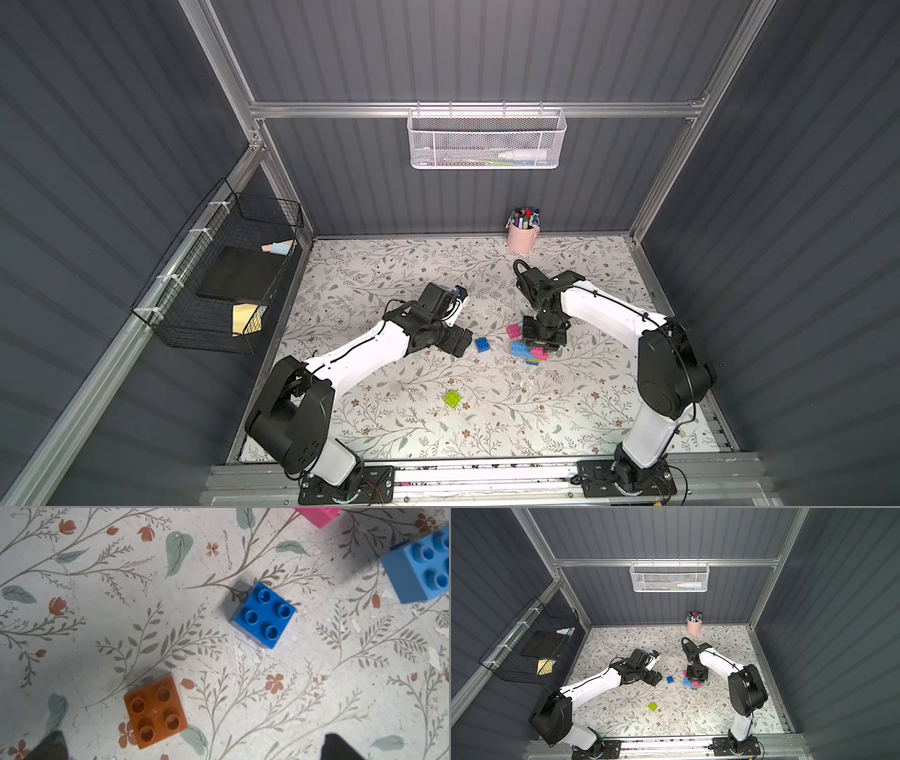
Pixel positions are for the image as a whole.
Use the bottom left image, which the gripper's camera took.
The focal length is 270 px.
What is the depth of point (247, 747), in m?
0.185
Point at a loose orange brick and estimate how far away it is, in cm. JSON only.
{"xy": [155, 712], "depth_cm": 16.3}
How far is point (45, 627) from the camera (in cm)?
18.1
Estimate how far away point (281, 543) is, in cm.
20.9
